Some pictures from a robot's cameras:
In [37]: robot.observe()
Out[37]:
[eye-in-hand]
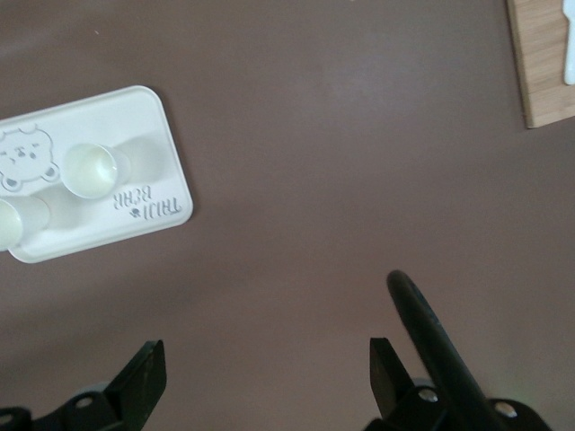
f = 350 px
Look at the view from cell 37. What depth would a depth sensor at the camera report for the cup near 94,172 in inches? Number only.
20.6
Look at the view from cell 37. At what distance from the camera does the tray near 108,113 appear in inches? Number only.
21.0
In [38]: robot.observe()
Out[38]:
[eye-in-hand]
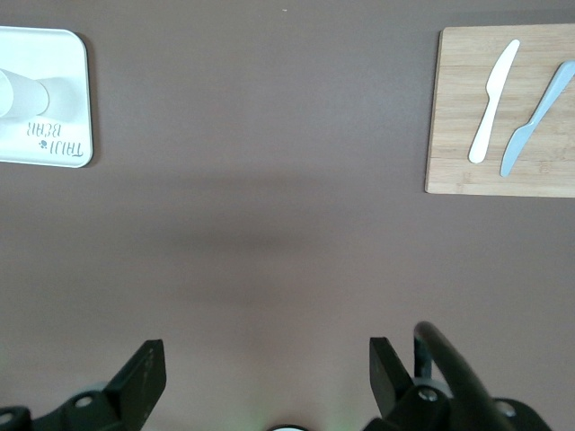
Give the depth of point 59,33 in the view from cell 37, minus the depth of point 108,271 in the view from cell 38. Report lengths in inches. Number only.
-5.5
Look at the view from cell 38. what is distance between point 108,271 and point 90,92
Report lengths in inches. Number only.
12.5
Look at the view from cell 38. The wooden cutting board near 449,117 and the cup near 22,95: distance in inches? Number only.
25.4
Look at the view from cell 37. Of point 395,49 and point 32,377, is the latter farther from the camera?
Yes.
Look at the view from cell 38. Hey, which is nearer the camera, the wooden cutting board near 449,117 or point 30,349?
wooden cutting board near 449,117
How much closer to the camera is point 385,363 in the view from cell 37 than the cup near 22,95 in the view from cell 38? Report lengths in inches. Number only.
15.8
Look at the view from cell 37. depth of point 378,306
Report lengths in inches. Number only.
24.2
